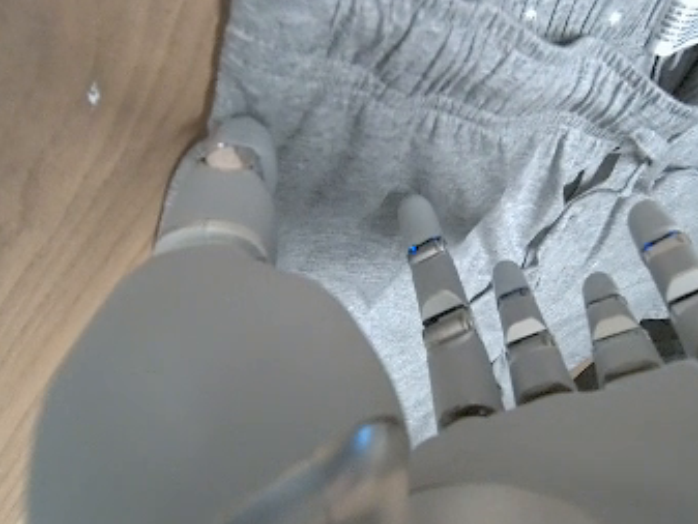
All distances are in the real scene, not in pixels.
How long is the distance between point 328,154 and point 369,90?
0.085 ft

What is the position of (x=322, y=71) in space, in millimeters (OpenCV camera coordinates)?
(-7, -55, 150)

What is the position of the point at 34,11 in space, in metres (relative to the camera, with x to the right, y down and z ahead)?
(-0.072, -0.054, 0.123)

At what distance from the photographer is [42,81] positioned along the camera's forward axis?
0.133m

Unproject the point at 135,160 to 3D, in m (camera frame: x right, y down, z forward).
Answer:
(-0.065, -0.029, 0.157)

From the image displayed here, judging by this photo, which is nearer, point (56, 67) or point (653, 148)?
point (56, 67)

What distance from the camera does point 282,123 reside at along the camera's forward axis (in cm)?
15.7

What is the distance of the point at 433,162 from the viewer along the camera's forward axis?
19.2cm

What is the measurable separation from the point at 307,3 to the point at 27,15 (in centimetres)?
6.5

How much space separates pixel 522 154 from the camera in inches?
8.31

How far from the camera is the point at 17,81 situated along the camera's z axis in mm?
132

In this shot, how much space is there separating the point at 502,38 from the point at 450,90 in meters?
0.024

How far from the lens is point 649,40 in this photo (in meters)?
0.195

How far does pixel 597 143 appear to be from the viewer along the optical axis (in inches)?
8.84

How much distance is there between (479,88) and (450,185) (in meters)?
0.044

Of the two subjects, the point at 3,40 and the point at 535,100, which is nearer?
the point at 3,40

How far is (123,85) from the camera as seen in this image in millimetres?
141

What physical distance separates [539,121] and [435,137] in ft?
0.179

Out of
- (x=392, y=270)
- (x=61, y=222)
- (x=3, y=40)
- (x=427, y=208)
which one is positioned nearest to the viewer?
(x=3, y=40)

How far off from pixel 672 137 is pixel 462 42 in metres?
0.149

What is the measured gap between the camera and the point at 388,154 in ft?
0.595

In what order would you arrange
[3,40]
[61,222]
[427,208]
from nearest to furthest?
1. [3,40]
2. [61,222]
3. [427,208]

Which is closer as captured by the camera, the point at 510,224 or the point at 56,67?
the point at 56,67
